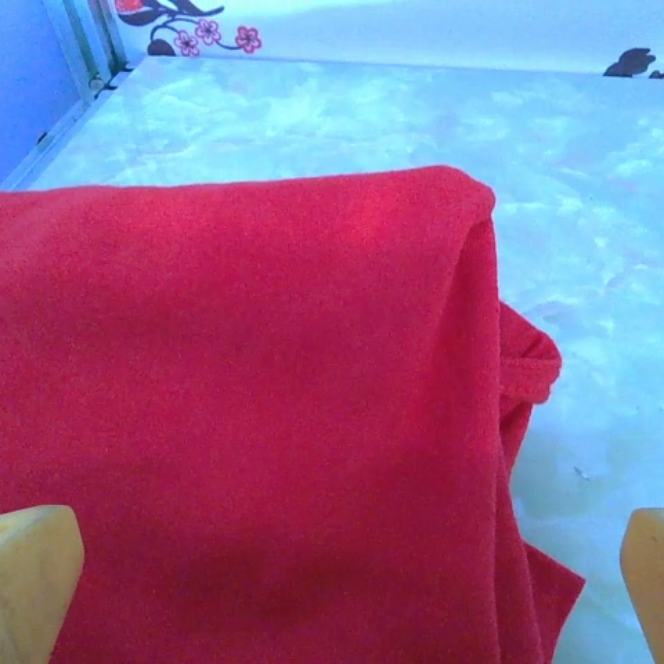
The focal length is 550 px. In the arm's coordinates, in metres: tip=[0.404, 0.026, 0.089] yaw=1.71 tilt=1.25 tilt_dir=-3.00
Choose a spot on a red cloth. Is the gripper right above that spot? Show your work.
Red cloth: pixel (310, 540)
Where the gripper would land: (351, 584)
Offset right in the picture ≈ -0.010 m
Offset up in the picture ≈ 0.009 m
Picture right, in the arm's axes = (cos(yaw), sin(yaw)) = (cos(1.71), sin(1.71)) = (-0.139, 0.990)
Picture up, in the arm's axes = (-sin(yaw), cos(yaw)) = (-0.990, -0.139)
Move = offset right × picture right + offset up × picture up = -0.010 × (-0.139, 0.990) + 0.009 × (-0.990, -0.139) = (-0.008, -0.011) m
Target = tip + move = (0.404, 0.026) + (-0.008, -0.011) = (0.396, 0.015) m
Length of the move = √((-0.008)² + (-0.011)²) = 0.014 m
Lined up (within 0.02 m)? 0.014 < 0.02, so yes
